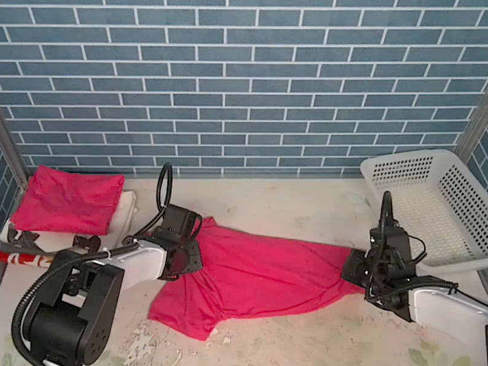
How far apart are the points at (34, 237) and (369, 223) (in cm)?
81.6
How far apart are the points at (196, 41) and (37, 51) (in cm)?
35.3
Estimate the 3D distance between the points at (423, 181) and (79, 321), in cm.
99.1
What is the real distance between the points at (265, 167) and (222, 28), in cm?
41.6
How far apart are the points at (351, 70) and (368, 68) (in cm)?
4.0
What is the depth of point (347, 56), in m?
0.999
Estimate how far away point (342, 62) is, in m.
1.003
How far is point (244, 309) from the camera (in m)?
0.985
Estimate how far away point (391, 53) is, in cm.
99.3
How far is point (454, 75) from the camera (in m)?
1.036
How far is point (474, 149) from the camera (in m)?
1.172
